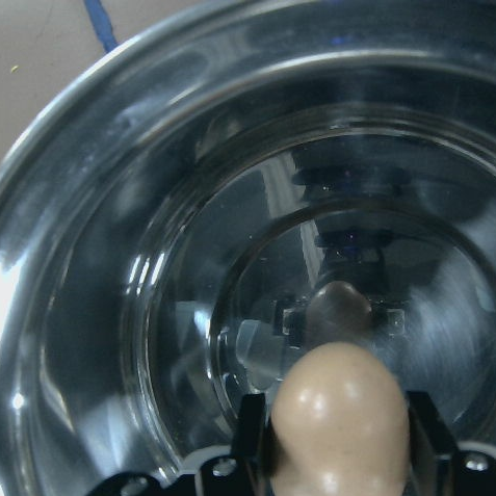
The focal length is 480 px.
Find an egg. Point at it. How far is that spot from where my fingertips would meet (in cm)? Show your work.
Where the fingertips would meet: pixel (334, 423), depth ~ 16.0 cm
Egg: pixel (339, 410), depth ~ 13.3 cm
Ahead = object depth - fingertip depth = 13.3 - 16.0 = -2.7 cm
Right of the fingertips ~ -0.1 cm
Down from the fingertips ~ -1.4 cm
Distance = sqrt(ahead**2 + right**2 + down**2) = sqrt((-2.7)**2 + (-0.1)**2 + (-1.4)**2) = 3.0 cm
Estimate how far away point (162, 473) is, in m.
0.17
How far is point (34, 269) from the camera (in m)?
0.14
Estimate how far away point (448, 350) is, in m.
0.20
